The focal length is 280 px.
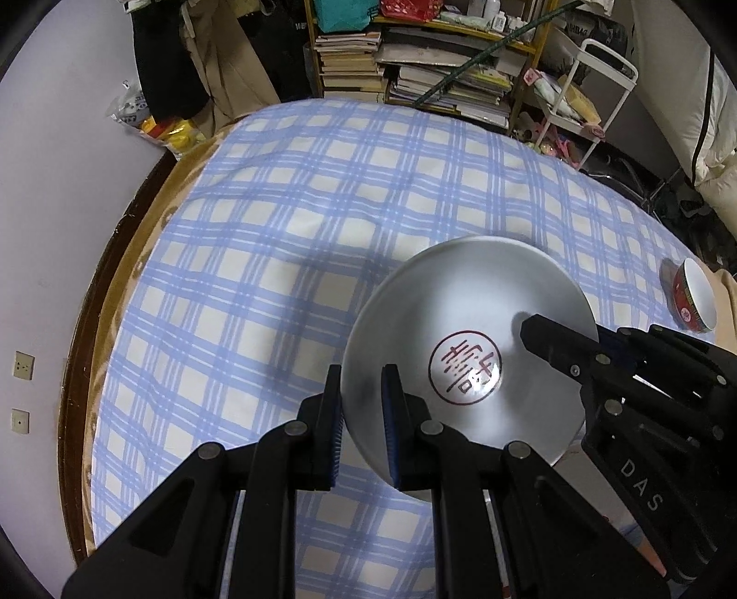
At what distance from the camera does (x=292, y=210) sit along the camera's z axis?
25.6cm

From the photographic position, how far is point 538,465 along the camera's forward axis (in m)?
0.06

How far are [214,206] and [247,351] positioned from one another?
0.556ft

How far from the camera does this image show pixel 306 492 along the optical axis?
17.8 centimetres

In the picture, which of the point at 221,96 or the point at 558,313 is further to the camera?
the point at 221,96

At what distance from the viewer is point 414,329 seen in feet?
0.44

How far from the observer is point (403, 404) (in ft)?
0.29

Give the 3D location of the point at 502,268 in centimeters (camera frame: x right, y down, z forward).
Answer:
(6.0, -1.4, 11.8)

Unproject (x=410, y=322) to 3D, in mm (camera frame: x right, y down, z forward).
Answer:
(20, 11, 133)

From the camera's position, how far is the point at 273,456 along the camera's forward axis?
0.205 ft

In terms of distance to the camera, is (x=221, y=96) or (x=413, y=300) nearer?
(x=413, y=300)

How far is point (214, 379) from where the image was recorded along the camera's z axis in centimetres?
20.6

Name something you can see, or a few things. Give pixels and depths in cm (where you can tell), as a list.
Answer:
- blue-and-white checked cloth [323, 208]: 25.7 cm
- round table [253, 307]: 22.3 cm
- white metal trolley [610, 73]

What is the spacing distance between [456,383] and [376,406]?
0.05 metres

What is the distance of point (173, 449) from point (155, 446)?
0.03m

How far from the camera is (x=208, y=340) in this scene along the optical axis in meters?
0.22

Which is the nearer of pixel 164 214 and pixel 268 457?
pixel 268 457

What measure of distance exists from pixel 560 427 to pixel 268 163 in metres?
0.35
